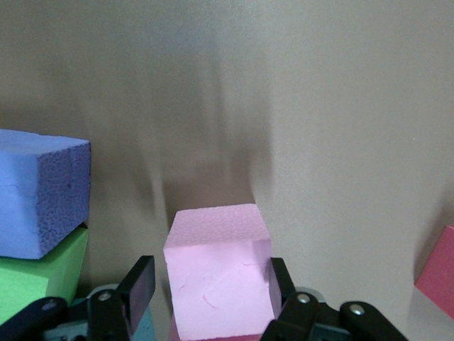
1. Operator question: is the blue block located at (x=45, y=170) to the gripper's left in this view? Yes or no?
Yes.
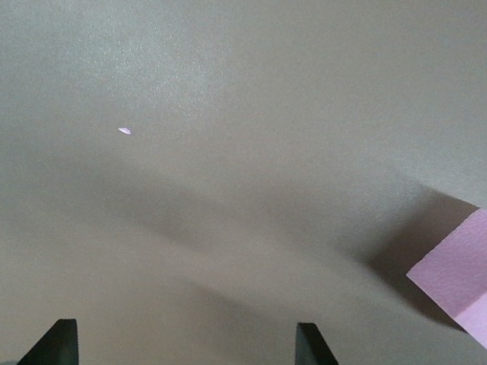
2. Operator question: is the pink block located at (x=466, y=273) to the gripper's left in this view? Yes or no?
No.
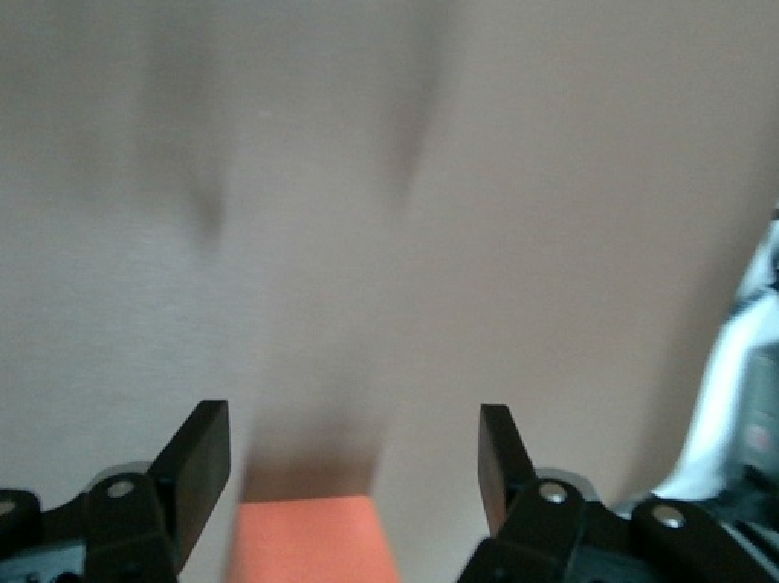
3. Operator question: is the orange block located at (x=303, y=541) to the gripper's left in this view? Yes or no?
Yes.
